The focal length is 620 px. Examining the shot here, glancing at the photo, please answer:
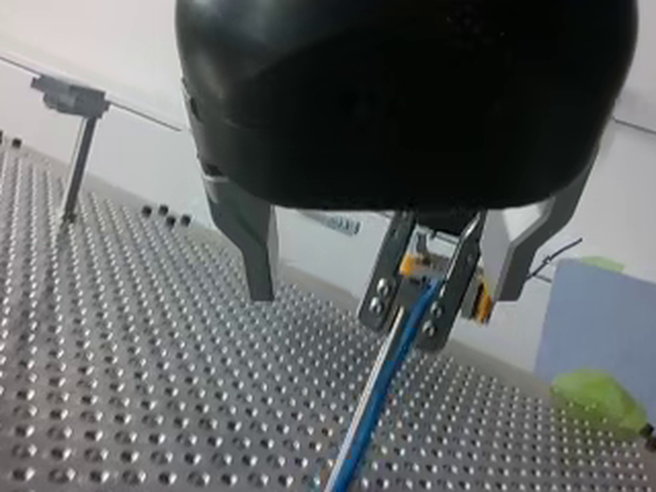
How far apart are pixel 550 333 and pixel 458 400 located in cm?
36.4

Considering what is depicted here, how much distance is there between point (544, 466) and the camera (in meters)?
0.405

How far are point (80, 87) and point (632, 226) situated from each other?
1.015 meters

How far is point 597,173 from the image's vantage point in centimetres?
117.6

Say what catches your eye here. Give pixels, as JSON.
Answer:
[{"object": "blue cable", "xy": [386, 386]}]

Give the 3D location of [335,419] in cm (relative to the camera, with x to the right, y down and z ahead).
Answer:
(0.4, 10.4, 37.1)

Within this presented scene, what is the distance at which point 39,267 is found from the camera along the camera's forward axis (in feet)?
1.426

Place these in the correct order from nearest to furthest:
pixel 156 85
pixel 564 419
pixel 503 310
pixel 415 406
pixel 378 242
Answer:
1. pixel 415 406
2. pixel 564 419
3. pixel 503 310
4. pixel 378 242
5. pixel 156 85

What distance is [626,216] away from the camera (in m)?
1.164

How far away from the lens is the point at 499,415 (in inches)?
18.17

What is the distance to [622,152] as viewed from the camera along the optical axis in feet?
3.807

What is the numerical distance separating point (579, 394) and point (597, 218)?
718 millimetres

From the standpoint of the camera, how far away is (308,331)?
49.5cm

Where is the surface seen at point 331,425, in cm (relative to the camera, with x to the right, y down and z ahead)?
(0.2, 10.4, 35.8)

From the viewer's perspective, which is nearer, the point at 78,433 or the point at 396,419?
the point at 78,433

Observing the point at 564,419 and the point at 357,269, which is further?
the point at 357,269

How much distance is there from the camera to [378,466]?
1.093 ft

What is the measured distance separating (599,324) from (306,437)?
0.611 metres
